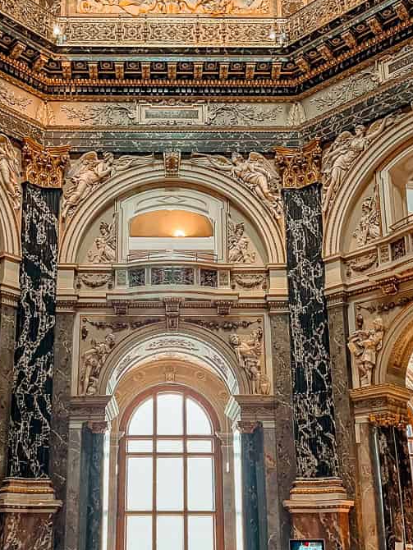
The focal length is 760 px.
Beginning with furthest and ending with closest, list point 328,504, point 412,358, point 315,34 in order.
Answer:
point 412,358 > point 315,34 > point 328,504

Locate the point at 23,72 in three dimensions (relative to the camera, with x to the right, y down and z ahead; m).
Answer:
(-3.64, -3.99, 15.28)

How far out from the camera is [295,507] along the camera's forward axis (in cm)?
1313

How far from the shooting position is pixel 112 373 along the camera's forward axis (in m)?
14.6

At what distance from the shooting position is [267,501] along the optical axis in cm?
1363

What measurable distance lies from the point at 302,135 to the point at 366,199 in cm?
201

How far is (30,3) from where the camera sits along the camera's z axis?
1565 cm

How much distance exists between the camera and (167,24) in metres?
16.1

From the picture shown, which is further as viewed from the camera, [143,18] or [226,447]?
[226,447]

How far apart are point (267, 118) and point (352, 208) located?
2.73 metres

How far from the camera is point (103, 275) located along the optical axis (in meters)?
14.9

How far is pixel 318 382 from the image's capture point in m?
14.0

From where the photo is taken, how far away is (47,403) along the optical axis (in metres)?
13.6

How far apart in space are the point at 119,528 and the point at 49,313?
28.1 feet

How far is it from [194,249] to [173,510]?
7734 millimetres

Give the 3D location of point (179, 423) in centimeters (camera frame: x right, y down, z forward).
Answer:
(-77, 428, 2145)

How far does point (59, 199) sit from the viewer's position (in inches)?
596

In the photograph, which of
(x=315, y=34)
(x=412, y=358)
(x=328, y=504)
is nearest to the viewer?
(x=328, y=504)

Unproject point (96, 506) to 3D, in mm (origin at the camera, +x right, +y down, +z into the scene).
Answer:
(-2033, 4277, 13622)

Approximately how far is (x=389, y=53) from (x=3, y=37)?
726 centimetres

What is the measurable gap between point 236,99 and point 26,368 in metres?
6.97

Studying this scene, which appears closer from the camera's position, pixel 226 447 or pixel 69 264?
pixel 69 264
